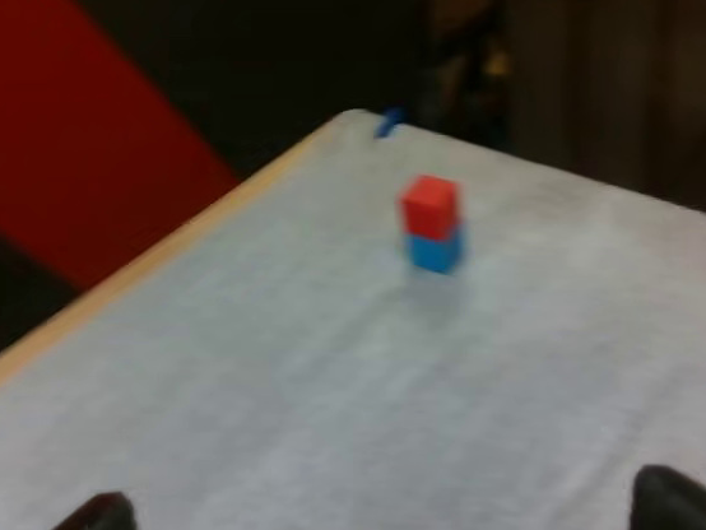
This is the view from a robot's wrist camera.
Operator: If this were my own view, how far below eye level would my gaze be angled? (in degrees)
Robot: 40 deg
